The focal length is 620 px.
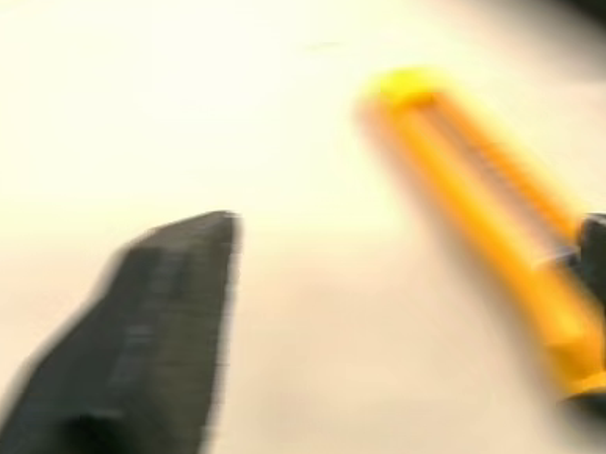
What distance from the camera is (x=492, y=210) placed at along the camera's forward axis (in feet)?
0.541

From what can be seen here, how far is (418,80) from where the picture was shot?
20.1cm

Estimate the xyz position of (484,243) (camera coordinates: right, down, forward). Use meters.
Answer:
(0.048, 0.004, 0.160)

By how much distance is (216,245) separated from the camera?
0.090 meters

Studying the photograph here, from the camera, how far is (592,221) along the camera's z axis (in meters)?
0.094

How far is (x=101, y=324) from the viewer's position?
6.7 cm

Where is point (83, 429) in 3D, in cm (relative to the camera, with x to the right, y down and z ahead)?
(-2.1, 1.9, 6.0)

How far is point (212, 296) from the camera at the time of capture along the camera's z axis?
8.5 centimetres

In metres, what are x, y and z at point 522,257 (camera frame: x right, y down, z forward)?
(0.055, 0.008, 0.151)

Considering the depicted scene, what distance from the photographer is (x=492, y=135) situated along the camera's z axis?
0.184 m

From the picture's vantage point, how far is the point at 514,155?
177 mm

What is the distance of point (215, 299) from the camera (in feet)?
0.285
